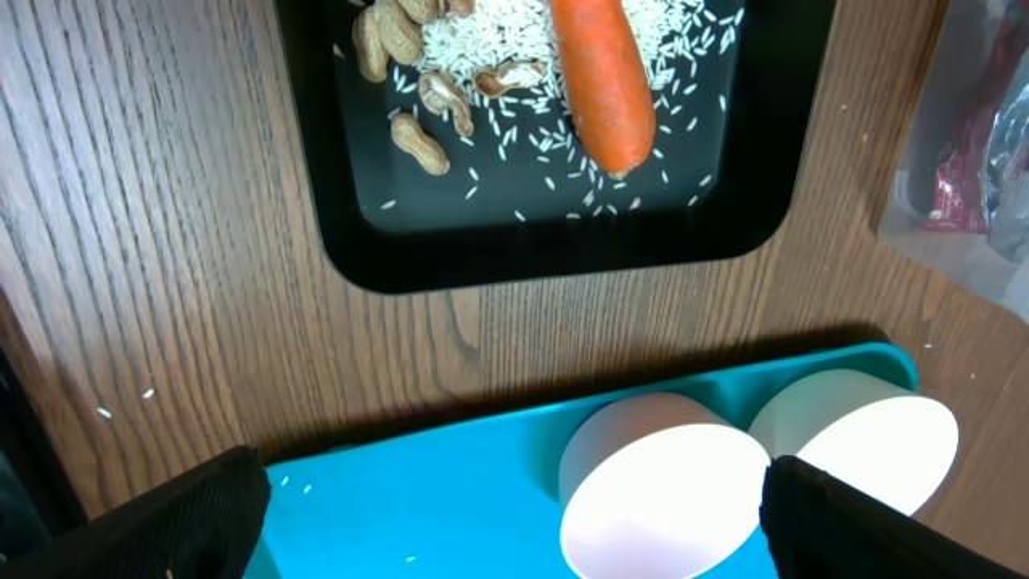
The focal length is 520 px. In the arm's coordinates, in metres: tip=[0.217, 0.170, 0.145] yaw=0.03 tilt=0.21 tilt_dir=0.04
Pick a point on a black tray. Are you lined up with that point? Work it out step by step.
Black tray: pixel (447, 242)
Where the gripper would land: (441, 219)
Offset right in the picture ≈ 0.002 m
Offset up in the picture ≈ -0.009 m
Picture right, in the arm's axes = (cos(yaw), sin(yaw)) = (cos(0.03), sin(0.03)) = (1.000, 0.030)
Picture up, in the arm's axes = (-sin(yaw), cos(yaw)) = (-0.030, 1.000)
Move = offset right * picture right + offset up * picture up = 0.002 * (1.000, 0.030) + (-0.009) * (-0.030, 1.000) = (0.002, -0.009) m
Target = tip + move = (0.217, 0.170) + (0.002, -0.009) = (0.219, 0.161) m
Distance to move = sqrt(0.002^2 + (-0.009)^2) = 0.009 m
Lined up (within 0.02 m)? 0.009 < 0.02, so yes
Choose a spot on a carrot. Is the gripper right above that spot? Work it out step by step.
Carrot: pixel (605, 74)
Where the gripper would land: (441, 219)
Offset right in the picture ≈ 0.060 m
Offset up in the picture ≈ 0.060 m
Picture right, in the arm's axes = (cos(yaw), sin(yaw)) = (cos(0.03), sin(0.03)) = (1.000, 0.030)
Picture up, in the arm's axes = (-sin(yaw), cos(yaw)) = (-0.030, 1.000)
Move = offset right * picture right + offset up * picture up = 0.060 * (1.000, 0.030) + 0.060 * (-0.030, 1.000) = (0.058, 0.062) m
Target = tip + move = (0.217, 0.170) + (0.058, 0.062) = (0.275, 0.232) m
Distance to move = sqrt(0.058^2 + 0.062^2) = 0.085 m
Lined up (within 0.02 m)? 0.085 >= 0.02, so no
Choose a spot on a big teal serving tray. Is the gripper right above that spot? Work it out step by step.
Big teal serving tray: pixel (426, 504)
Where the gripper would land: (441, 219)
Offset right in the picture ≈ -0.018 m
Offset up in the picture ≈ -0.171 m
Picture right, in the arm's axes = (cos(yaw), sin(yaw)) = (cos(0.03), sin(0.03)) = (1.000, 0.030)
Picture up, in the arm's axes = (-sin(yaw), cos(yaw)) = (-0.030, 1.000)
Move = offset right * picture right + offset up * picture up = -0.018 * (1.000, 0.030) + (-0.171) * (-0.030, 1.000) = (-0.013, -0.172) m
Target = tip + move = (0.217, 0.170) + (-0.013, -0.172) = (0.204, -0.002) m
Distance to move = sqrt((-0.013)^2 + (-0.172)^2) = 0.172 m
Lined up (within 0.02 m)? 0.172 >= 0.02, so no
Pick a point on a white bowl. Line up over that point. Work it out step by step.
White bowl: pixel (873, 433)
Where the gripper would land: (441, 219)
Offset right in the picture ≈ 0.224 m
Offset up in the picture ≈ -0.120 m
Picture right, in the arm's axes = (cos(yaw), sin(yaw)) = (cos(0.03), sin(0.03)) = (1.000, 0.030)
Picture up, in the arm's axes = (-sin(yaw), cos(yaw)) = (-0.030, 1.000)
Move = offset right * picture right + offset up * picture up = 0.224 * (1.000, 0.030) + (-0.120) * (-0.030, 1.000) = (0.228, -0.113) m
Target = tip + move = (0.217, 0.170) + (0.228, -0.113) = (0.445, 0.057) m
Distance to move = sqrt(0.228^2 + (-0.113)^2) = 0.254 m
Lined up before moving (within 0.02 m)? 0.254 >= 0.02, so no
